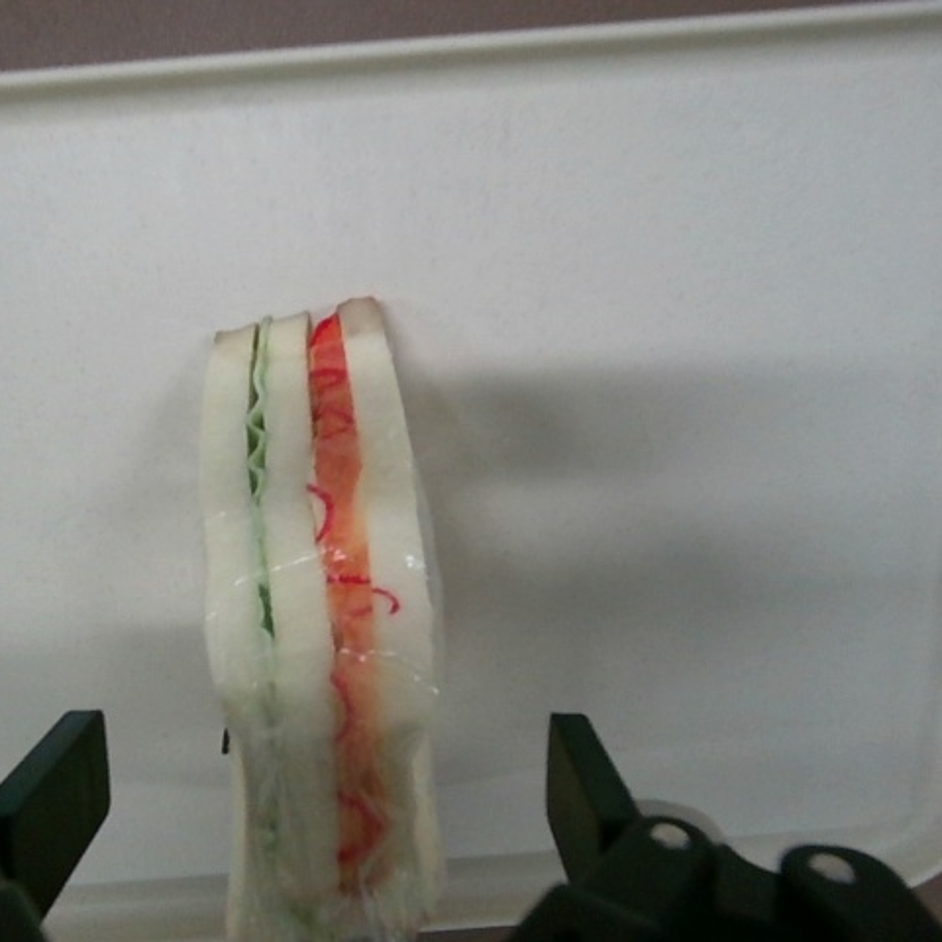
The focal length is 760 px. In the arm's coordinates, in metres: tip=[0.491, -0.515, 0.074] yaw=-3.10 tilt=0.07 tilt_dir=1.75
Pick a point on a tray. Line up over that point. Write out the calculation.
Tray: at (683, 263)
Going straight down, the gripper lands at: (333, 724)
Error right in the image ≈ 0.094 m
Error up in the image ≈ 0.097 m
Image right, in the arm's axes = (cos(yaw), sin(yaw)) = (cos(-3.10), sin(-3.10)) = (-0.999, -0.042)
Image up, in the arm's axes = (-sin(yaw), cos(yaw)) = (0.042, -0.999)
Move = error right × image right + error up × image up = 0.094 × (-0.999, -0.042) + 0.097 × (0.042, -0.999) = (-0.090, -0.101) m
Goal = tip + move = (0.491, -0.515) + (-0.090, -0.101) = (0.401, -0.616) m
Distance to move = √((-0.090)² + (-0.101)²) = 0.135 m
Lined up to begin with (within 0.02 m)? 0.135 ≥ 0.02, so no
